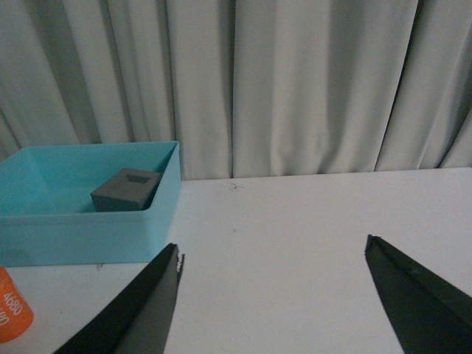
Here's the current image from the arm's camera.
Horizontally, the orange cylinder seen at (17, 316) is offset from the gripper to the left.
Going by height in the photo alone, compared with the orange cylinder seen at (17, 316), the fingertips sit higher.
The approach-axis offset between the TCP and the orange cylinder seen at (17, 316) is 0.139 m.
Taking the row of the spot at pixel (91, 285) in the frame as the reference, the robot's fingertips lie above it.
